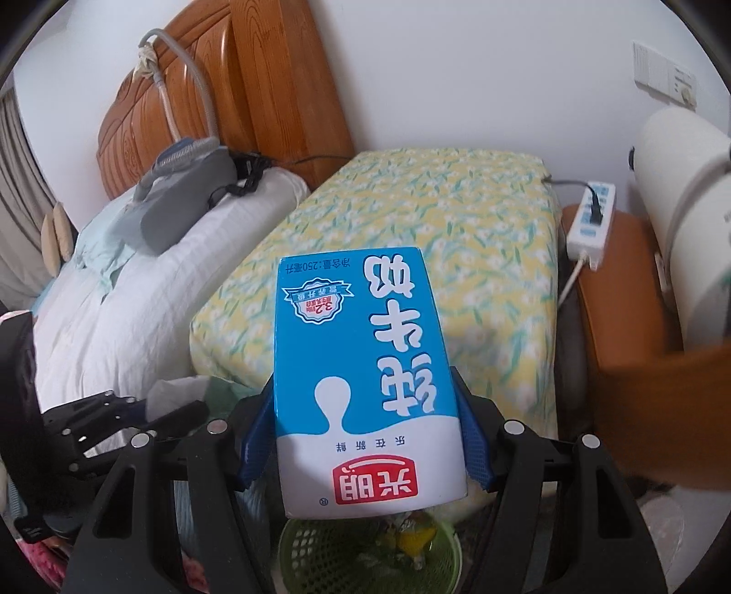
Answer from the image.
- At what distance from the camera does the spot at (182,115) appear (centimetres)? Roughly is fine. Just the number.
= 49
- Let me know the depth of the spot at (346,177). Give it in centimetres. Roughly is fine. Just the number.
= 49
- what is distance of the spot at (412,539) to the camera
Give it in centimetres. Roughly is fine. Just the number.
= 41
